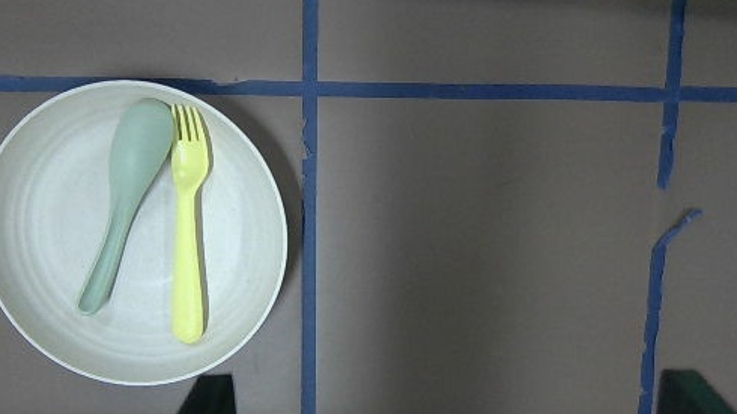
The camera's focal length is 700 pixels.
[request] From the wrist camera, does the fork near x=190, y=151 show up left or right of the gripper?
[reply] Left.
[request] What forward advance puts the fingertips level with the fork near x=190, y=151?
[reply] About 30.3 cm.
